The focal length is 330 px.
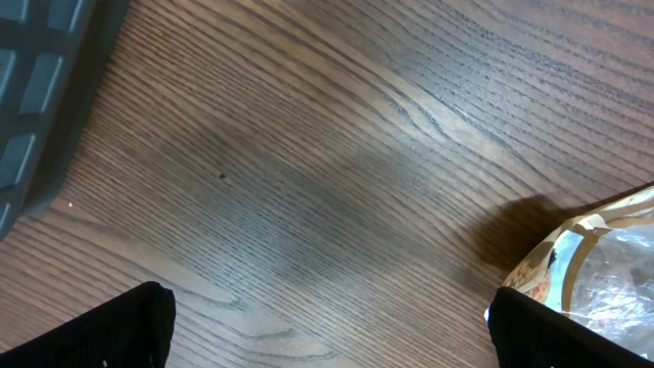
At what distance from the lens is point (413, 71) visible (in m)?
0.172

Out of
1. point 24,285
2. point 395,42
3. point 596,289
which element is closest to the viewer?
point 395,42

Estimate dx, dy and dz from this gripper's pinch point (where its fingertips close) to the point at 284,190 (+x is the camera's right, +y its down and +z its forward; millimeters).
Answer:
(-24, -30, 95)

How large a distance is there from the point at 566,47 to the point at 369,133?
0.350ft

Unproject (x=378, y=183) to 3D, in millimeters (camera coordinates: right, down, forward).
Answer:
(28, -1, 186)

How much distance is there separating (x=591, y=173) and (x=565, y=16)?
82 mm

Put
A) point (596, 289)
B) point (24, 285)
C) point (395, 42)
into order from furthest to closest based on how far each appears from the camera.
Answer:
point (24, 285) > point (596, 289) > point (395, 42)

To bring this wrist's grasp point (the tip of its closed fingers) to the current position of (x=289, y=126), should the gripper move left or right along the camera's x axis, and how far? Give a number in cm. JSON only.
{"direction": "left", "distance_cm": 2.0}

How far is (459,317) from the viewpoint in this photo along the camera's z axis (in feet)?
0.663

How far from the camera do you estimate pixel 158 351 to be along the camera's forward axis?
0.304 ft

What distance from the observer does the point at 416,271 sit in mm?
197

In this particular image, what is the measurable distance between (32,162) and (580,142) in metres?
0.271

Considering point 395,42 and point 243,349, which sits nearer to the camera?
point 395,42

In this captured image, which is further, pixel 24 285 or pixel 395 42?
pixel 24 285

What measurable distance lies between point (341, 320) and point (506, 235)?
0.362ft

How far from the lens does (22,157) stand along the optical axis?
0.470 feet

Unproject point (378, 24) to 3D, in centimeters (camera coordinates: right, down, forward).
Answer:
(2.5, -8.2, 16.8)

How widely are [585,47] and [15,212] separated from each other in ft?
0.949

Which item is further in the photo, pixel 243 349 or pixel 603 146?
pixel 243 349

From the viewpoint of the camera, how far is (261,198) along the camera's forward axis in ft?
0.632

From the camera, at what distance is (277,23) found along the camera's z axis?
0.560 feet

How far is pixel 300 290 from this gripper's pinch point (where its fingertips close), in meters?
0.115

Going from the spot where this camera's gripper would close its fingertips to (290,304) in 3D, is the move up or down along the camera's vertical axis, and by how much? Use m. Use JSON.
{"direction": "down", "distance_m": 0.041}

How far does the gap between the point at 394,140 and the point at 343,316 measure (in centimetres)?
11.2

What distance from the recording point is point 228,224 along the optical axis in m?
0.198

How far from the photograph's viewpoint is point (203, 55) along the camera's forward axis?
0.579ft

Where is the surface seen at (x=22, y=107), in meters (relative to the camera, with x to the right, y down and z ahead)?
(-0.121, -0.030, 0.129)
